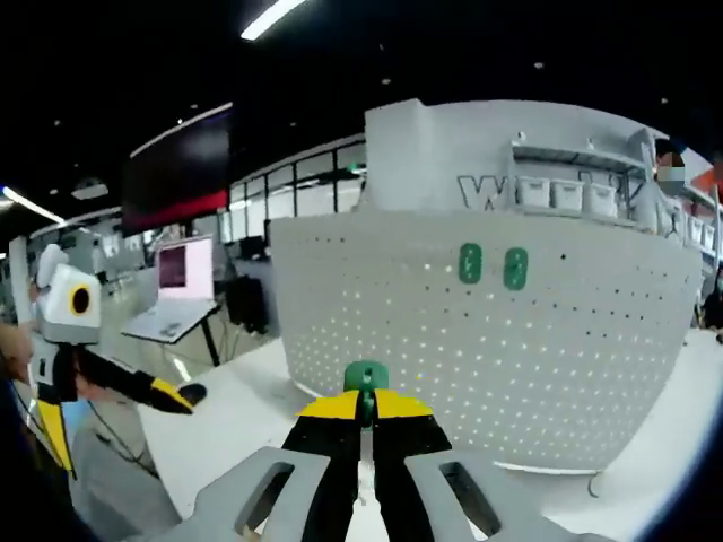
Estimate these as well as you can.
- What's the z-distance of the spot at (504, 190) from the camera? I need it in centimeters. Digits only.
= 214.3
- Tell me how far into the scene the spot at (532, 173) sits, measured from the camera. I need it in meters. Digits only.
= 1.845
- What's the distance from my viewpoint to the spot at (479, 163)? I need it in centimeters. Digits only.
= 221.2
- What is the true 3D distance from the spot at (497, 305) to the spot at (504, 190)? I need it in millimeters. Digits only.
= 2538
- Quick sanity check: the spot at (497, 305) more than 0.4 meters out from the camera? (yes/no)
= No.
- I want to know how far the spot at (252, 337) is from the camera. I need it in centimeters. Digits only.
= 236.2
